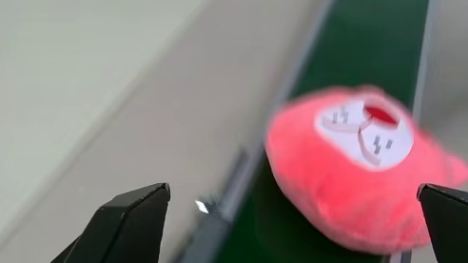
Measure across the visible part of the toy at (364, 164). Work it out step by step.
Physical span ≈ 6.9 cm
Edges: (311, 223), (409, 115)
Span in pixels = sqrt((409 - 311)^2 + (223 - 115)^2) = 146 px
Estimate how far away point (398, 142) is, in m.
0.165
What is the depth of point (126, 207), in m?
0.076
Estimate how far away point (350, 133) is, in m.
0.166
